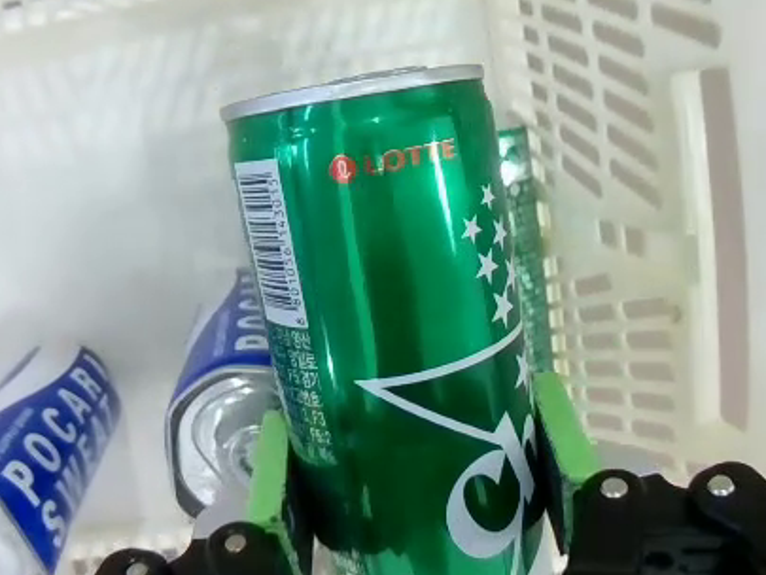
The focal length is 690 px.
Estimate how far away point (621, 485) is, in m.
0.099
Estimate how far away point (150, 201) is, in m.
0.281
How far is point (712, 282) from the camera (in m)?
0.179
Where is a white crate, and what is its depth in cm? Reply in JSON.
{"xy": [736, 229], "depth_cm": 16.3}
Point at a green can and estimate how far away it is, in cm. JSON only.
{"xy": [396, 345], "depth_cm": 10.8}
